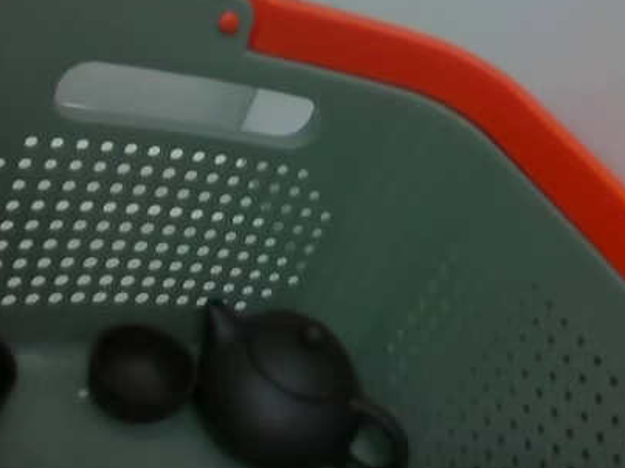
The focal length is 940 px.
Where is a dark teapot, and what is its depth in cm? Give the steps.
Location: (283, 402)
Opposite edges: (199, 379), (374, 405)
Size in the image = √((374 - 199)² + (405 - 379)²) = 177 px
Physical size ≈ 8.0 cm
Distance = focal length × physical size / size in the image = 940 × 8.0 / 177 = 42.5 cm
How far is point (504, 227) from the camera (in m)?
0.391
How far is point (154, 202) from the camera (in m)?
0.394
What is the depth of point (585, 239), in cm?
35.9
